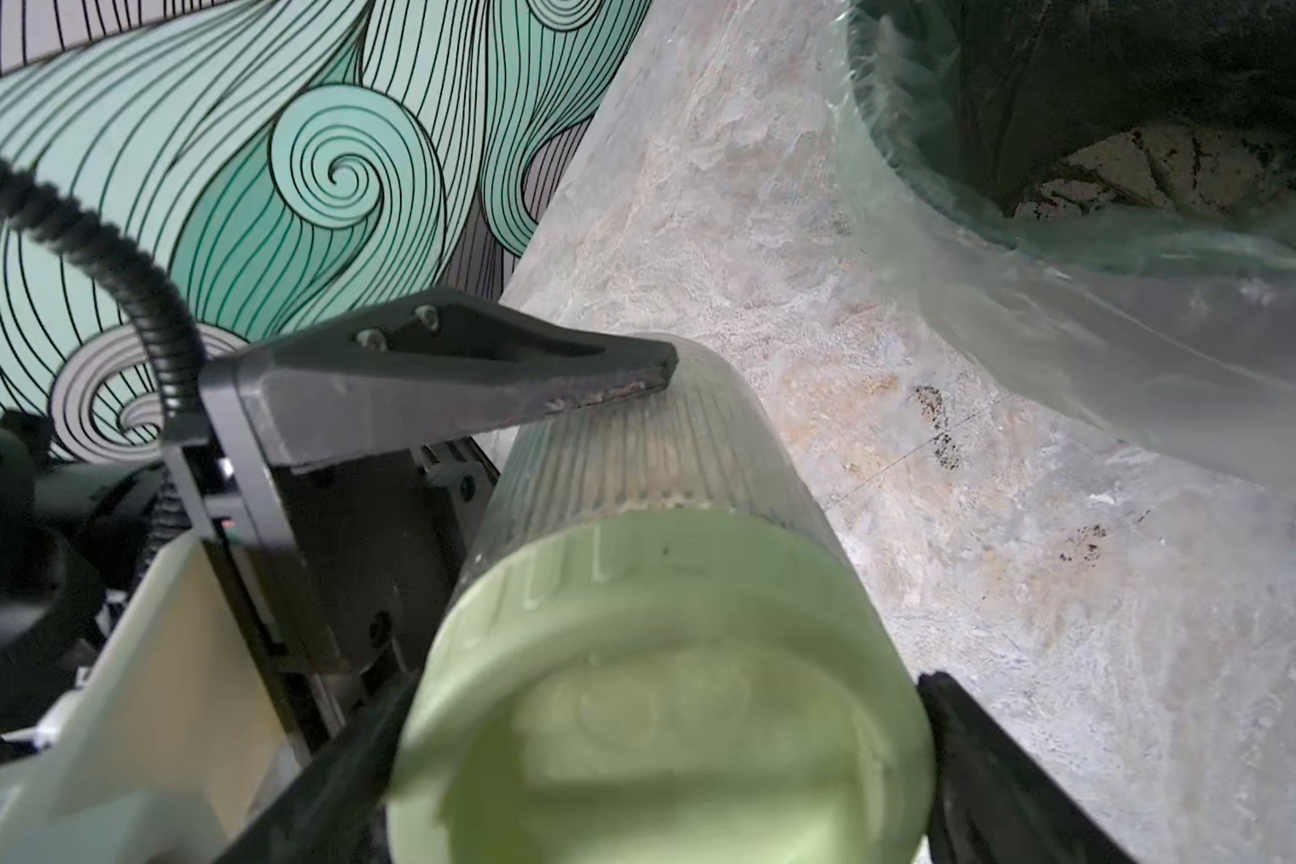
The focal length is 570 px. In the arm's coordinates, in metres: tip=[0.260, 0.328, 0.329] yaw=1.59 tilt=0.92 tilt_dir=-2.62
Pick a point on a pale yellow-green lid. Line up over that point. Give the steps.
Pale yellow-green lid: pixel (662, 726)
Going straight down, the gripper lands at: (666, 707)
Offset right in the image ≈ 0.007 m
Offset up in the image ≈ 0.001 m
Image right, in the arm's axes = (cos(yaw), sin(yaw)) = (cos(1.59), sin(1.59)) = (-0.019, 1.000)
Image up, in the arm's axes = (-sin(yaw), cos(yaw)) = (-1.000, -0.019)
Move = offset right · image right + offset up · image up = 0.007 · (-0.019, 1.000) + 0.001 · (-1.000, -0.019) = (-0.001, 0.007) m
New position = tip + move = (0.260, 0.328) + (-0.001, 0.007) = (0.259, 0.335) m
Length of the move = √((-0.001)² + 0.007²) = 0.007 m
Lined up before moving (within 0.02 m)? 0.007 < 0.02, so yes
